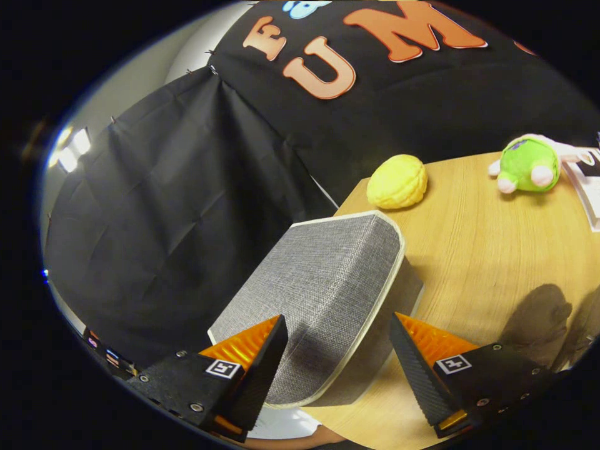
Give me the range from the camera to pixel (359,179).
954 millimetres

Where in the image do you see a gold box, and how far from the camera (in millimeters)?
Gold box not found

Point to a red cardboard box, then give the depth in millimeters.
No red cardboard box visible

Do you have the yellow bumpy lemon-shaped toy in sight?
Yes

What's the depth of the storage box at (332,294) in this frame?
165 millimetres

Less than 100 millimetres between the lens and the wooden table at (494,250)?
No

